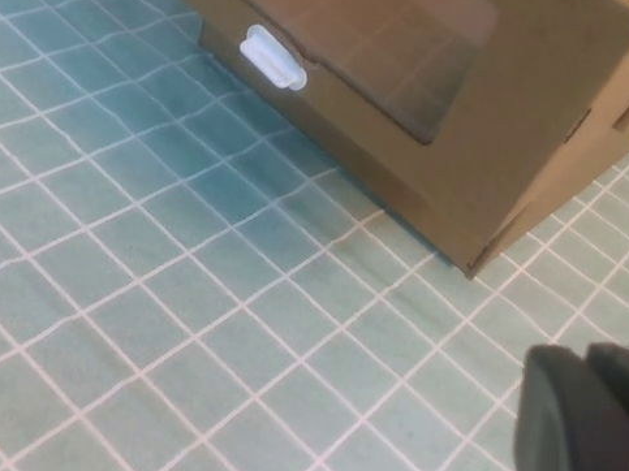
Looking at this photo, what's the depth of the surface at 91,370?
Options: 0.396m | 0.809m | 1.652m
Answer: 0.396m
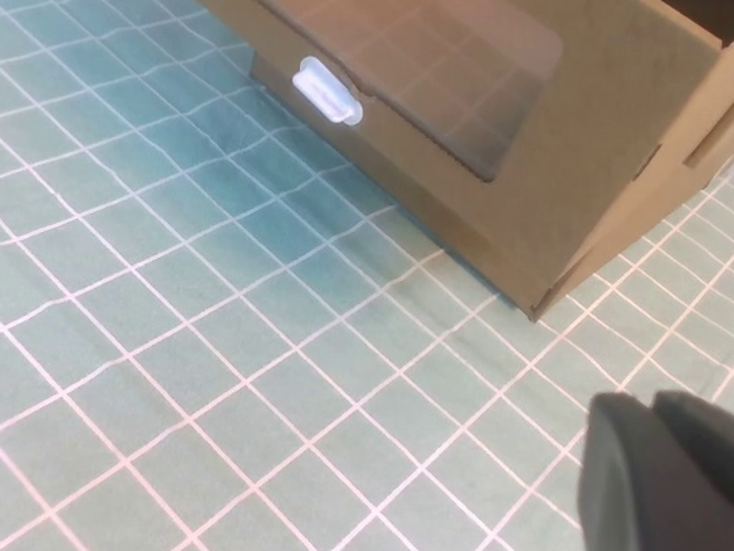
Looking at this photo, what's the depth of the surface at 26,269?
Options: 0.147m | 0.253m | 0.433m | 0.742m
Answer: 0.433m
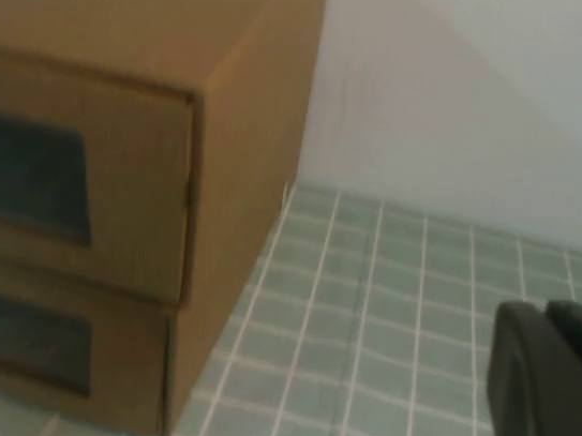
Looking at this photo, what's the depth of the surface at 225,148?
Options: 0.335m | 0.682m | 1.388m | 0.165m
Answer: 0.335m
